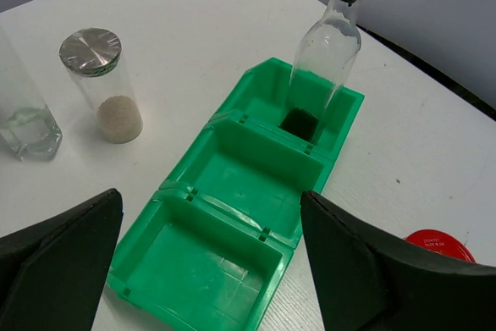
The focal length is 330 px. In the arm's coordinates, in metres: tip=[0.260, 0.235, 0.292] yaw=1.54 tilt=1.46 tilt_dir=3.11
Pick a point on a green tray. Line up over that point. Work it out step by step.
Green tray: at (205, 254)
Where the gripper would land: (212, 304)
Error right in the picture ~ -0.011 m
Error up in the picture ~ 0.058 m
Picture right, in the arm's axes = (cos(yaw), sin(yaw)) = (cos(1.54), sin(1.54)) = (0.031, 1.000)
Picture up, in the arm's axes = (-sin(yaw), cos(yaw)) = (-1.000, 0.031)
Move = error right * picture right + error up * picture up = -0.011 * (0.031, 1.000) + 0.058 * (-1.000, 0.031) = (-0.058, -0.009) m
New position = tip + move = (0.260, 0.235) + (-0.058, -0.009) = (0.202, 0.226) m
Distance to move = sqrt((-0.058)**2 + (-0.009)**2) = 0.059 m
Already lined up (within 0.02 m)? 0.059 >= 0.02, so no
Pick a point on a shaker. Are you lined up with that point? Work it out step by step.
Shaker: at (92, 57)
Where the gripper would land: (212, 304)
Error right in the picture ~ -0.140 m
Error up in the picture ~ 0.229 m
Picture right, in the arm's axes = (cos(yaw), sin(yaw)) = (cos(1.54), sin(1.54)) = (0.031, 1.000)
Picture up, in the arm's axes = (-sin(yaw), cos(yaw)) = (-1.000, 0.031)
Move = error right * picture right + error up * picture up = -0.140 * (0.031, 1.000) + 0.229 * (-1.000, 0.031) = (-0.233, -0.133) m
New position = tip + move = (0.260, 0.235) + (-0.233, -0.133) = (0.027, 0.102) m
Distance to move = sqrt((-0.233)**2 + (-0.133)**2) = 0.268 m
Lined up (within 0.02 m)? 0.268 >= 0.02, so no
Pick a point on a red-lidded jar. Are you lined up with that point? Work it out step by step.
Red-lidded jar: at (432, 239)
Where the gripper would land: (212, 304)
Error right in the picture ~ 0.195 m
Error up in the picture ~ 0.033 m
Picture right, in the arm's axes = (cos(yaw), sin(yaw)) = (cos(1.54), sin(1.54)) = (0.031, 1.000)
Picture up, in the arm's axes = (-sin(yaw), cos(yaw)) = (-1.000, 0.031)
Move = error right * picture right + error up * picture up = 0.195 * (0.031, 1.000) + 0.033 * (-1.000, 0.031) = (-0.027, 0.196) m
New position = tip + move = (0.260, 0.235) + (-0.027, 0.196) = (0.233, 0.431) m
Distance to move = sqrt((-0.027)**2 + 0.196**2) = 0.198 m
Lined up (within 0.02 m)? 0.198 >= 0.02, so no
